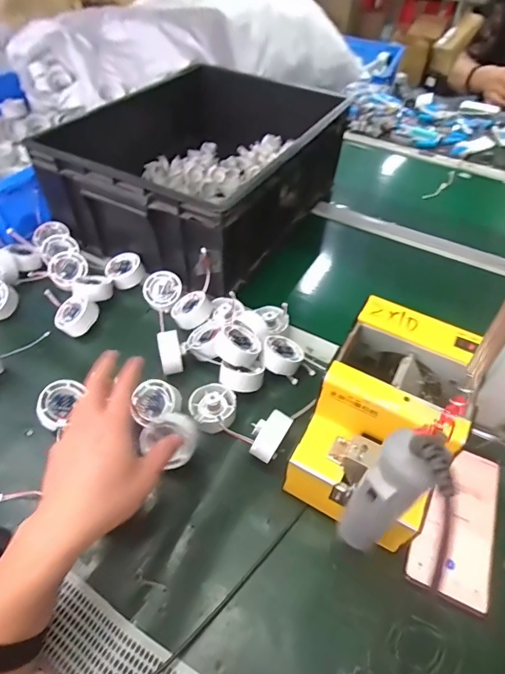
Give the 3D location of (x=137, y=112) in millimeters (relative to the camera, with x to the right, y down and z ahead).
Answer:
(-206, -403, 736)

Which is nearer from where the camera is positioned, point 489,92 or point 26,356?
point 26,356

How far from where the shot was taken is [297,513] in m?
0.430

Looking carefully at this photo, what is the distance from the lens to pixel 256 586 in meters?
0.380

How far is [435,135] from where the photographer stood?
1.040m

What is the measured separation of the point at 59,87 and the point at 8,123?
5.72 inches

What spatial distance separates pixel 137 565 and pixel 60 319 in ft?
1.111

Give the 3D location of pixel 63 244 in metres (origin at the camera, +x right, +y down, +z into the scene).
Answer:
(-0.296, -0.145, 0.639)

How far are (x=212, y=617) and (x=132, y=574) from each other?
0.269ft

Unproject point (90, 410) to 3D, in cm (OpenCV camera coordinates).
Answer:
(-14.1, 6.4, 35.4)

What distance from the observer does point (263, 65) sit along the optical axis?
92.5 cm

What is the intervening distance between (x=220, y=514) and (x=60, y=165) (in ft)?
1.694

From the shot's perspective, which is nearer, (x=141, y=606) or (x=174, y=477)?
(x=141, y=606)

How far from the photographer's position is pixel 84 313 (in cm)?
54.3

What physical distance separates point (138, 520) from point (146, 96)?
707 mm

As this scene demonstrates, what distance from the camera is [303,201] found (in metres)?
0.769

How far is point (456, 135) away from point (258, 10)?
1.836ft

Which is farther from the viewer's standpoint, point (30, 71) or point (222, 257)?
point (30, 71)

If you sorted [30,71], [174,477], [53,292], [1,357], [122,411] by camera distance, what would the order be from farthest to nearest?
[30,71]
[53,292]
[1,357]
[174,477]
[122,411]

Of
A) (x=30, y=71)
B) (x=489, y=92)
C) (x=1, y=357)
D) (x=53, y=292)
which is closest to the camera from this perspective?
(x=1, y=357)

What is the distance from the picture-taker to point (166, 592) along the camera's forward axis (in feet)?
1.215

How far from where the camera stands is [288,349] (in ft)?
1.758

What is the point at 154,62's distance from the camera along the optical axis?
851mm
